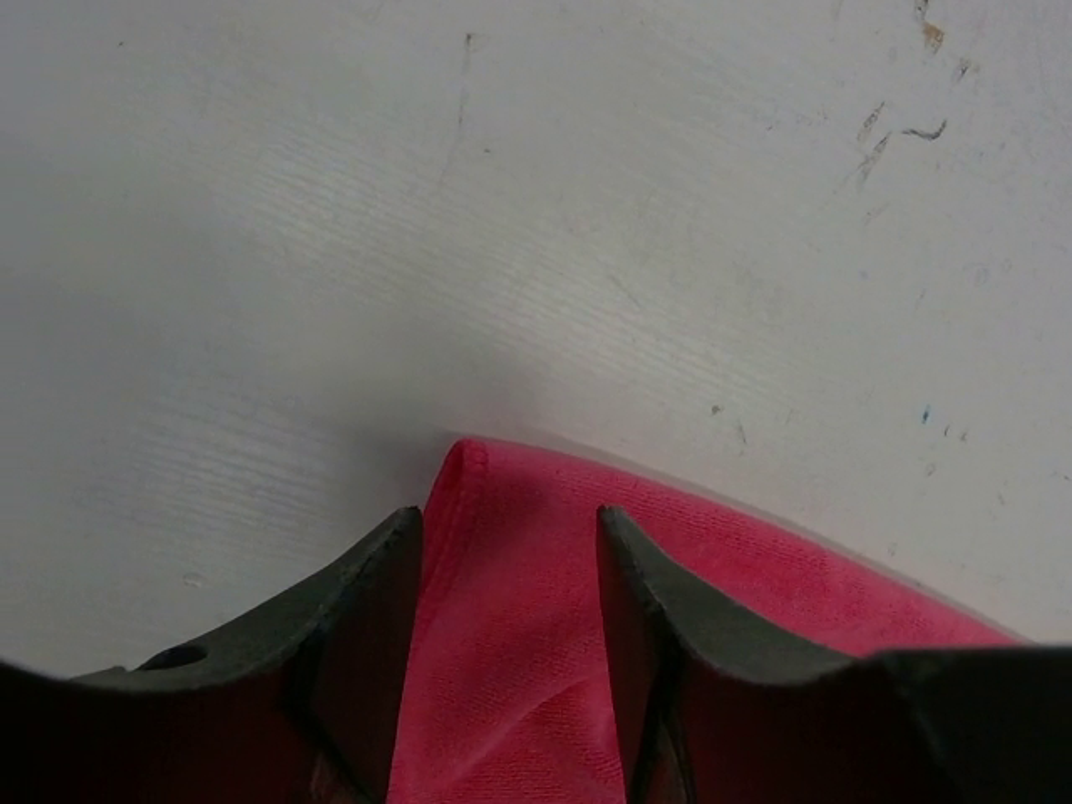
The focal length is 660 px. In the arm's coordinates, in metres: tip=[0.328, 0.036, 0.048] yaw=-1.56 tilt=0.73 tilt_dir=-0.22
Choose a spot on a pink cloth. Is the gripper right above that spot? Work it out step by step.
Pink cloth: pixel (508, 716)
Spot straight below the gripper: (492, 483)
Offset right in the picture ≈ 0.004 m
Offset up in the picture ≈ -0.069 m
Picture right, in the arm's axes = (cos(yaw), sin(yaw)) = (cos(-1.56), sin(-1.56)) = (0.011, -1.000)
Picture up, in the arm's axes = (-sin(yaw), cos(yaw)) = (1.000, 0.011)
Move = offset right × picture right + offset up × picture up = 0.004 × (0.011, -1.000) + (-0.069) × (1.000, 0.011) = (-0.069, -0.005) m
Target = tip + move = (0.328, 0.036) + (-0.069, -0.005) = (0.259, 0.031) m
Distance to move = √((-0.069)² + (-0.005)²) = 0.069 m
Lined up (within 0.02 m)? 0.069 ≥ 0.02, so no
